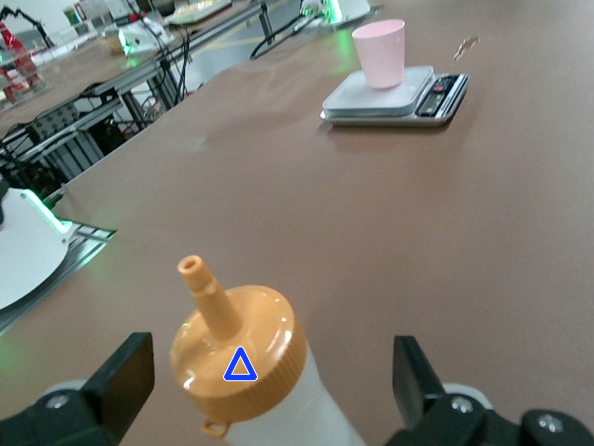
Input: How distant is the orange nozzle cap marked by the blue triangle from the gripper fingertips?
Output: 0.8 in
